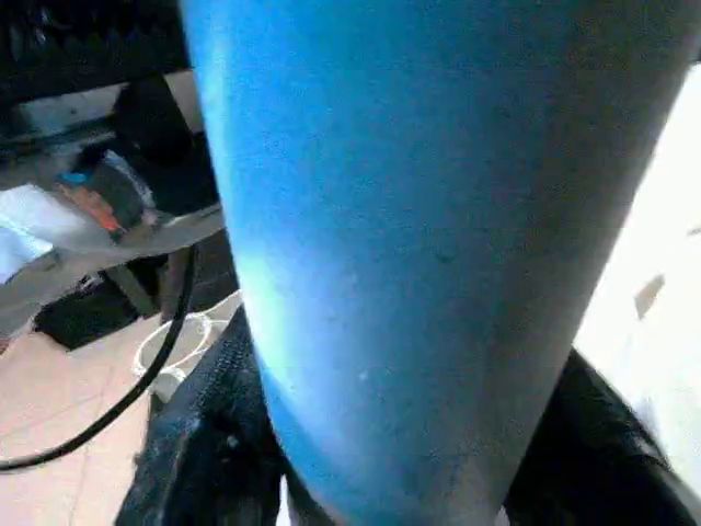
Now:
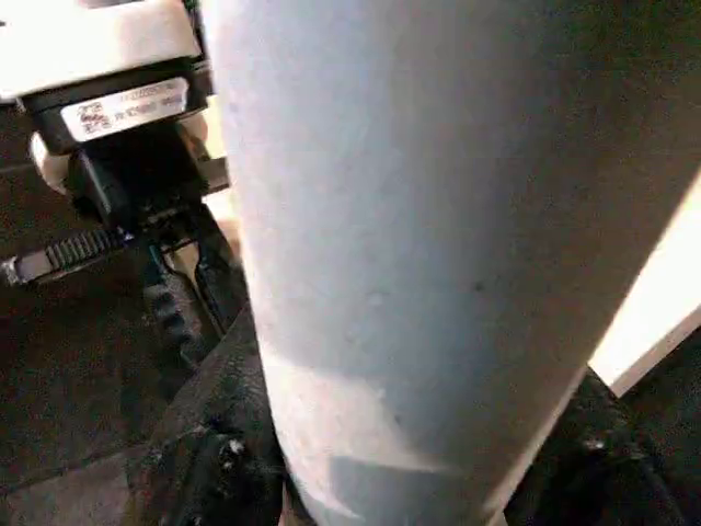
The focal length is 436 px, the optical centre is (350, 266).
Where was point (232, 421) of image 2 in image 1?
on the gripper
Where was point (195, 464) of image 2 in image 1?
on the gripper
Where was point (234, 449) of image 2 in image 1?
on the gripper
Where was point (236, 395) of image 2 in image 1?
on the gripper
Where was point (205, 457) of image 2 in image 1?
on the gripper
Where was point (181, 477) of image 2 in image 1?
on the gripper
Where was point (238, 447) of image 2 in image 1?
on the gripper
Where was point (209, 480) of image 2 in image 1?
on the gripper
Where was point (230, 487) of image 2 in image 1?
on the gripper
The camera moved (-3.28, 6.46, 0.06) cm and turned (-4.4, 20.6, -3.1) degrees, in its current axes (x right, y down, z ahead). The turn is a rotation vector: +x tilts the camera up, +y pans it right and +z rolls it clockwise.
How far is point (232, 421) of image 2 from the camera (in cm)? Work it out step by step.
Same point in image 1: it moves with the camera, so can't triangulate
Estimated depth ≈ 7.2 cm
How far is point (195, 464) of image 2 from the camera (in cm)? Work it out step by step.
Same point in image 1: it moves with the camera, so can't triangulate
Estimated depth ≈ 6.5 cm
